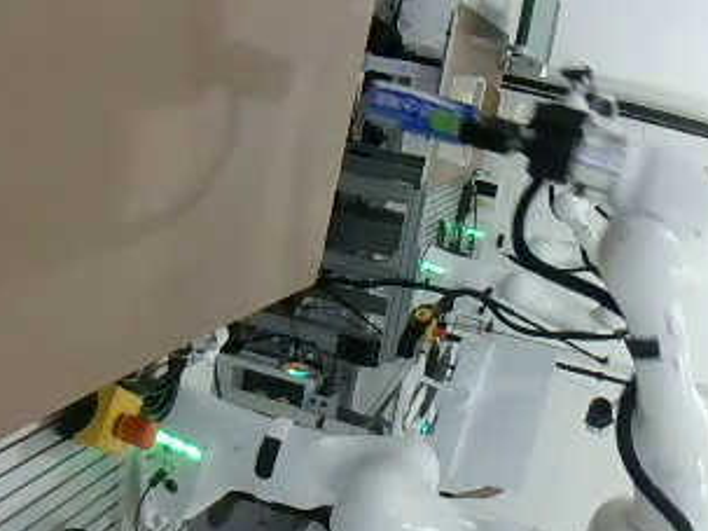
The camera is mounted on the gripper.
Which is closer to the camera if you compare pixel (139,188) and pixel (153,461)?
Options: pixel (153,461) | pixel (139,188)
pixel (139,188)
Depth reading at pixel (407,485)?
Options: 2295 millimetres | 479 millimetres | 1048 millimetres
1048 millimetres
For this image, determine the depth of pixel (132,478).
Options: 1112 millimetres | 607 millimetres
1112 millimetres
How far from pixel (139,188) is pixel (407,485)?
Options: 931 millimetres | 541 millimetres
541 millimetres
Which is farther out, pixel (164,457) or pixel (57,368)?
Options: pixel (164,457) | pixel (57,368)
pixel (164,457)
